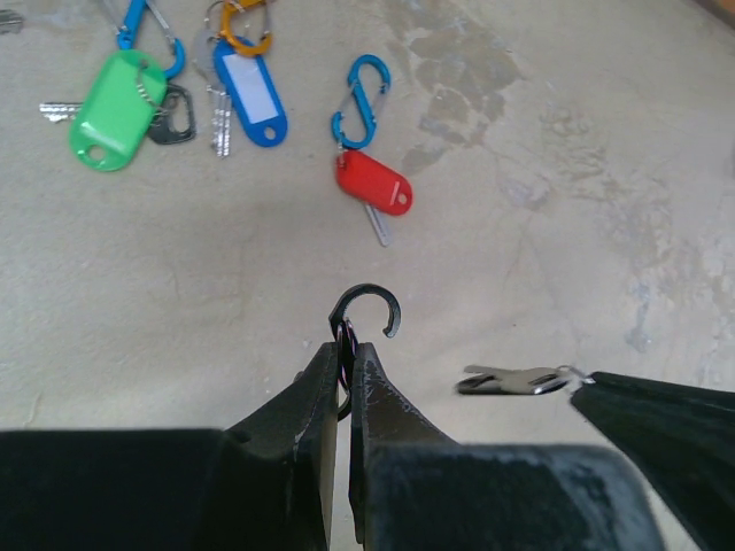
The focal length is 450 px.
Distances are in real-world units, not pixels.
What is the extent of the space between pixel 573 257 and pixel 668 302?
0.135 m

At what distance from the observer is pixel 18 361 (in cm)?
16.0

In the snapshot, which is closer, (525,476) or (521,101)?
(525,476)

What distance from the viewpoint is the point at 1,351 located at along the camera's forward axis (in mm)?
158

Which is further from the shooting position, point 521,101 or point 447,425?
point 521,101

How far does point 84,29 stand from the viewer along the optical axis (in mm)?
168

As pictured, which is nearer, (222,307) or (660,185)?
(222,307)

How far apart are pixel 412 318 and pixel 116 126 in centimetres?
16.4

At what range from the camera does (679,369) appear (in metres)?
0.392

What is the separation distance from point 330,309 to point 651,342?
29.5cm

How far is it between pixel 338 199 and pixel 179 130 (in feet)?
0.253

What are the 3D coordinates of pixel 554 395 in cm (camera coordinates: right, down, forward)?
(12.5, 8.0, 30.7)

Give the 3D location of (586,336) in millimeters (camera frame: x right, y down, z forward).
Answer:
(155, 42, 324)

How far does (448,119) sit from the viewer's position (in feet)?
0.844

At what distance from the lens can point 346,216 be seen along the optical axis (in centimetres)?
22.5

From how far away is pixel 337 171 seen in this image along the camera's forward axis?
0.712 feet

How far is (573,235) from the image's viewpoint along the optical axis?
12.43 inches

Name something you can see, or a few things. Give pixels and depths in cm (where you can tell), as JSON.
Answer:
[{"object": "silver key", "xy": [515, 379]}, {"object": "green-tagged key", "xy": [109, 121], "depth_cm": 16.8}, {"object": "keyring", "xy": [365, 315]}, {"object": "red-tagged key", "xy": [373, 184], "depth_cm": 22.8}, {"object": "orange clip", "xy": [244, 23], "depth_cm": 19.8}, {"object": "blue S-clip", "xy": [362, 101], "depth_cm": 22.3}]
